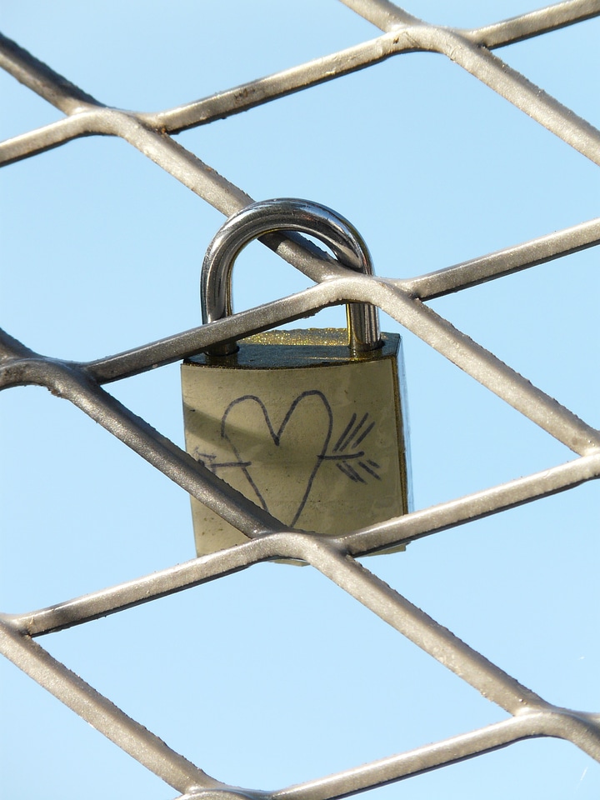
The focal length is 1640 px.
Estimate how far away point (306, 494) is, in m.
0.306
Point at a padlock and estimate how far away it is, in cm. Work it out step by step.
Position in the image: (297, 399)
Edges: (272, 202), (317, 532)
Span in pixels = √((317 - 272)² + (532 - 202)²) = 333 px
Real span ≈ 6.2 cm
Depth = focal length · real span / span in pixels = 1640 · 6.2 / 333 = 30.5 cm
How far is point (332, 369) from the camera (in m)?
0.299
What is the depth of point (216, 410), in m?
0.304
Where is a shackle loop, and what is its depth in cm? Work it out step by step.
Position in the image: (285, 222)
Edges: (207, 250), (372, 272)
Span in pixels = √((372 - 207)² + (272 - 250)²) = 166 px
Real span ≈ 3.0 cm
Depth = focal length · real span / span in pixels = 1640 · 3.0 / 166 = 29.6 cm
